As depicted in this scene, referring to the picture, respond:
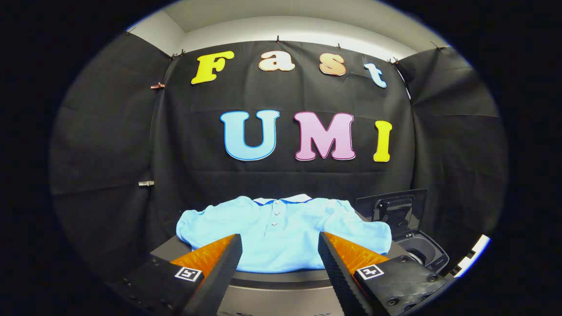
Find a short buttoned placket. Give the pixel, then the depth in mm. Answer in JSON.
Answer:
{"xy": [276, 214], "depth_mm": 314}

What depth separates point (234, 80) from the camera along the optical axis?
840 millimetres

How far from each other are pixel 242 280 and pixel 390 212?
530 millimetres

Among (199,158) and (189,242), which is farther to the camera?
(199,158)

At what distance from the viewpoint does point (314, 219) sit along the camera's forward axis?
11.17 inches

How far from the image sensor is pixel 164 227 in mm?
763

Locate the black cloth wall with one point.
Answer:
[111, 150]

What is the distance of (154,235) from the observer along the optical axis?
71.4 centimetres

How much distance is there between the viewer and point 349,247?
9.9 cm

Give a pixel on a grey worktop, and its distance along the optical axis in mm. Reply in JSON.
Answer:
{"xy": [277, 281], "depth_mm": 131}

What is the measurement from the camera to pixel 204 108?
2.703 ft

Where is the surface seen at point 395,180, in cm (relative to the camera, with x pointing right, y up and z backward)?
(78.1, -15.4, -87.5)

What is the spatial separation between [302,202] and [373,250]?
215 millimetres

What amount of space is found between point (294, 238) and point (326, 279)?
10.6cm

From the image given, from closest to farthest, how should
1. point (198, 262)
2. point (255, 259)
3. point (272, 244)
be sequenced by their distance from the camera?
point (198, 262) < point (255, 259) < point (272, 244)

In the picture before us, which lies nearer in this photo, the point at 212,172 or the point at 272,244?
the point at 272,244

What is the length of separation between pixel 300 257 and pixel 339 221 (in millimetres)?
125

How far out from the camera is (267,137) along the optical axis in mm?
856

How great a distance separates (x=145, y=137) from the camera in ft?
2.381

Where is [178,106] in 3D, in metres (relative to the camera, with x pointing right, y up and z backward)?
(-0.647, 0.393, -0.809)
